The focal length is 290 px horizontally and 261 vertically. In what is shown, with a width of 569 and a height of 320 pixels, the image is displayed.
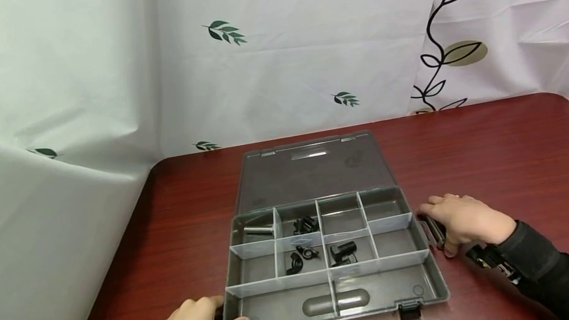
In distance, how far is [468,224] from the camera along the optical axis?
1.133 ft

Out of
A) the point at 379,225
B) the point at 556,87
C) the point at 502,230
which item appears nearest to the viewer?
the point at 502,230

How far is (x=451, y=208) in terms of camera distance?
0.379m

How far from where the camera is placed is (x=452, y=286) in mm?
406

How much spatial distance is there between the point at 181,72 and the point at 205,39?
93mm

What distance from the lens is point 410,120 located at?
677 millimetres

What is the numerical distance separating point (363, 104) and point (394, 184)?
8.92 inches

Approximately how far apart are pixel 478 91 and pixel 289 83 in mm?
436

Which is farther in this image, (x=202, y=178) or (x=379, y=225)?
(x=202, y=178)

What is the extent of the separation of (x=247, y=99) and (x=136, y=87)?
0.198 meters

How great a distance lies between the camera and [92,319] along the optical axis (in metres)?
0.515

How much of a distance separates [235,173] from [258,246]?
0.240 m

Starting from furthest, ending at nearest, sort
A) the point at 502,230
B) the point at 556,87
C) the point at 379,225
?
1. the point at 556,87
2. the point at 379,225
3. the point at 502,230

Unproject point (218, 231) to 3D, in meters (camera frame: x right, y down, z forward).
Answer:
(-0.122, 0.147, 0.583)

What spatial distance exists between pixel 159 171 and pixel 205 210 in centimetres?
19.4

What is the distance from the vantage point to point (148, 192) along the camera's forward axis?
0.689 metres

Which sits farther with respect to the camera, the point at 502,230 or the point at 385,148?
the point at 385,148

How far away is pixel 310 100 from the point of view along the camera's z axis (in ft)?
2.033

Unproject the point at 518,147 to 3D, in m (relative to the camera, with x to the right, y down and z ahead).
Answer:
(0.485, -0.027, 0.542)

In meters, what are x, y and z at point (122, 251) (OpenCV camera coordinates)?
(-0.287, 0.181, 0.583)

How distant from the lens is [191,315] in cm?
38.2

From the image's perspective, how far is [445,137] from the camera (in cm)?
61.2
